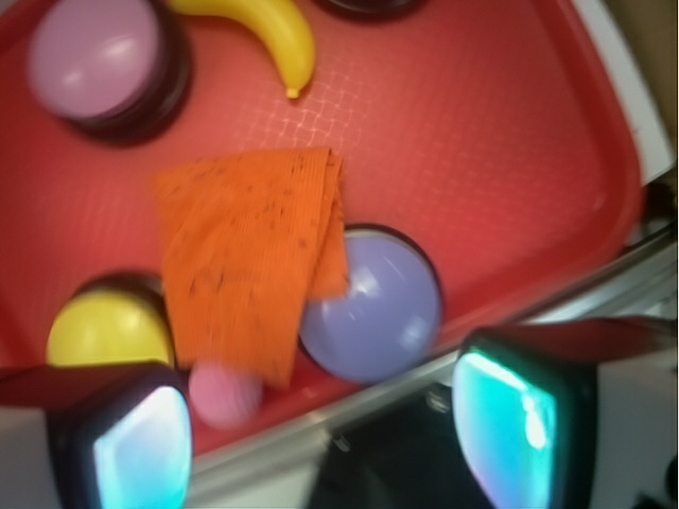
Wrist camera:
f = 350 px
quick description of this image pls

A red tray seen from above holds a folded orange cloth, a toy banana, a small pink ball and several round dome-topped objects, with two glowing gripper fingertips at the bottom.

Distance, the blue button at <378, 313> to pixel <270, 366> in metres? No need to be exact. Return JSON.

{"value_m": 0.06}

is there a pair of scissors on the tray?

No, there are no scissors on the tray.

What's the z-distance of pixel <107, 266> from the camera in metres? No need to be exact. Return JSON.

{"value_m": 0.21}

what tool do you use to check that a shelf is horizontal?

a spirit level

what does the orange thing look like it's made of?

ribbed fabric

How far off is the blue button at <378, 313> from whoever took this picture in metres? No need to be exact. Return JSON.

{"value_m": 0.17}

